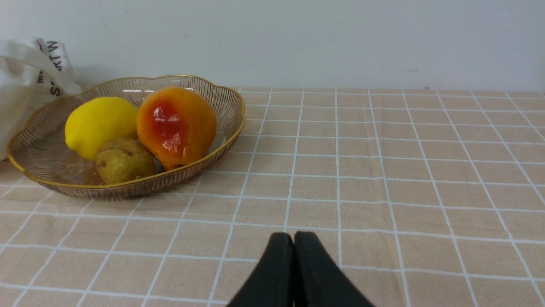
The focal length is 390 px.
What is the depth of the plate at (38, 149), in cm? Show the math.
Real span ≈ 24.1 cm
Edge pixels: (9, 143), (241, 131)
Apparent span = sqrt((241 - 9)^2 + (143 - 131)^2) = 232 px
Depth = focal length * real span / apparent span = 390 * 24.1 / 232 = 40.5 cm
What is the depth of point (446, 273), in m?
0.30
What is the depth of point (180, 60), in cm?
59.3
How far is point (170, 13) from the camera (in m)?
0.55
